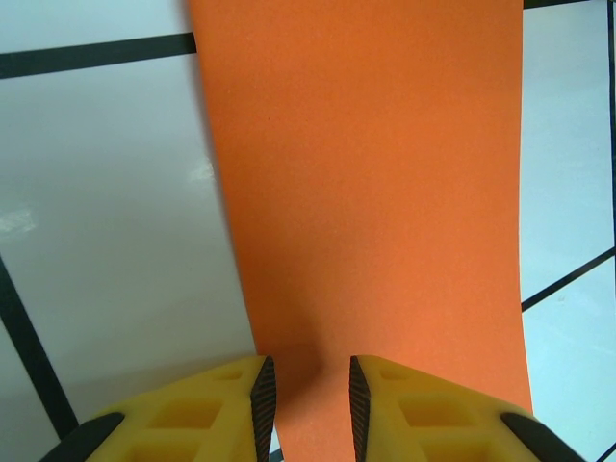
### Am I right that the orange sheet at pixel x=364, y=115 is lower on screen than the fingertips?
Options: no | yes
no

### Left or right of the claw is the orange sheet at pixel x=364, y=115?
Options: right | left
right

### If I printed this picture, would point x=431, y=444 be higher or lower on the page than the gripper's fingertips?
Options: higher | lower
lower

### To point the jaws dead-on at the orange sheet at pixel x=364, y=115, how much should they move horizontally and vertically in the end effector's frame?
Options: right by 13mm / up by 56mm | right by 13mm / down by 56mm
right by 13mm / up by 56mm

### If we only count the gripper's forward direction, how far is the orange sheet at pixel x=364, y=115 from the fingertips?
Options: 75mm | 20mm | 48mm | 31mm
31mm

